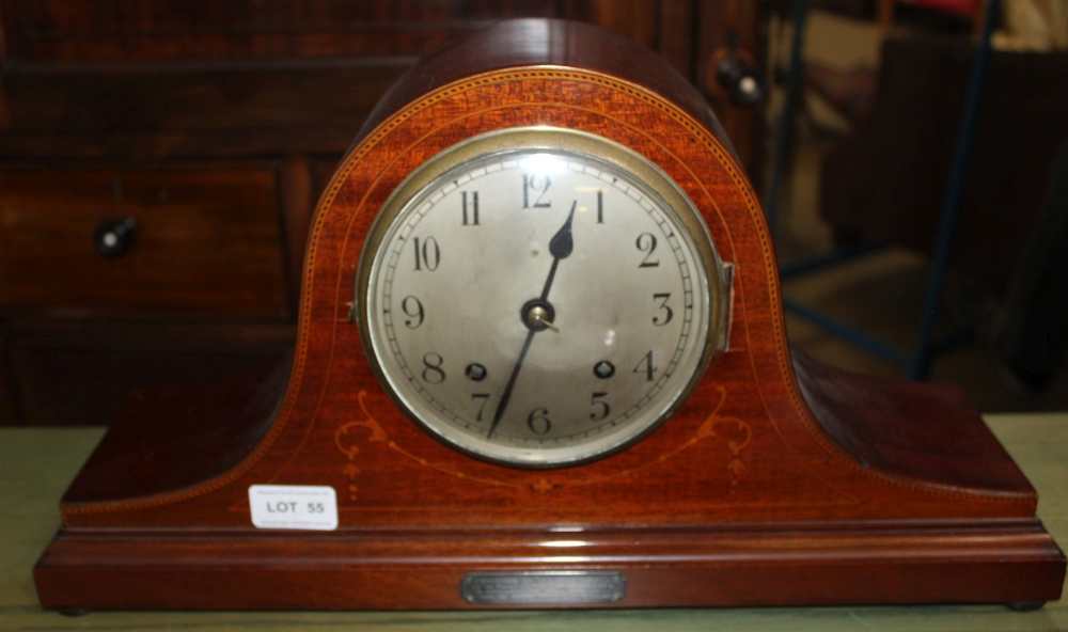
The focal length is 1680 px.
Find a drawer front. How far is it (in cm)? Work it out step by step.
Position in the image: (128, 364)
Edges: (0, 388), (293, 341)
Size in pixels = sqrt((293 - 0)^2 + (388 - 341)^2) = 297 px
Real size: about 20.0 cm
Distance = focal length * real size / size in pixels = 1680 * 20.0 / 297 = 113.1 cm
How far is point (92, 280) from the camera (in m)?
1.106
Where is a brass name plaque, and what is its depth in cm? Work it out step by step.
Position in the image: (544, 587)
Edges: (460, 587), (625, 587)
Size in pixels = 625 - 460 = 165 px
Real size: about 7.3 cm
Distance = focal length * real size / size in pixels = 1680 * 7.3 / 165 = 74.3 cm
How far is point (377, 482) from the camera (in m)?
0.749
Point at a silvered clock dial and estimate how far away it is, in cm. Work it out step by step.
Position in the image: (542, 297)
Edges: (359, 290), (724, 303)
Size in pixels = sqrt((724 - 359)^2 + (303 - 290)^2) = 365 px
Real size: about 15.4 cm
Distance = focal length * real size / size in pixels = 1680 * 15.4 / 365 = 70.9 cm
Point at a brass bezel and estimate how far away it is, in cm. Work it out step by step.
Position in the image: (580, 148)
Edges: (372, 225), (731, 270)
Size in pixels = sqrt((731 - 372)^2 + (270 - 225)^2) = 362 px
Real size: about 14.9 cm
Distance = focal length * real size / size in pixels = 1680 * 14.9 / 362 = 69.1 cm
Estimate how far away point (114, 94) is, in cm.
105.0
